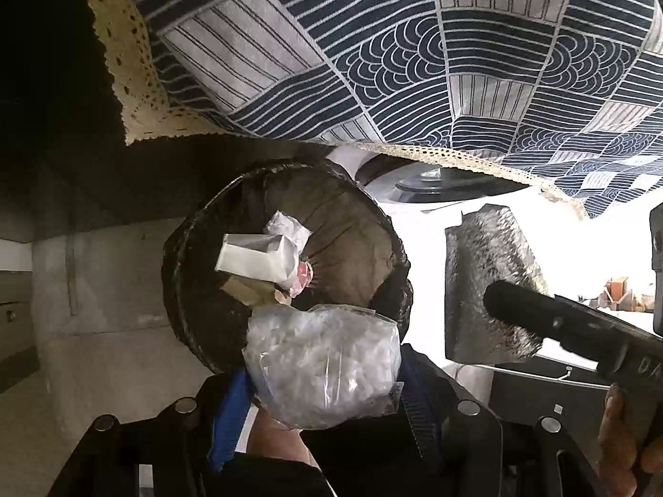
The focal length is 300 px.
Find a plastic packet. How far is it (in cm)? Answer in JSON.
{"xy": [323, 366], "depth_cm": 8.7}
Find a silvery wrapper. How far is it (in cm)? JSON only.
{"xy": [488, 248], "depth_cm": 13.3}
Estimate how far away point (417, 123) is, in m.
0.234
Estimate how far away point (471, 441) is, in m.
0.061
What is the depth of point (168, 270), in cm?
22.4
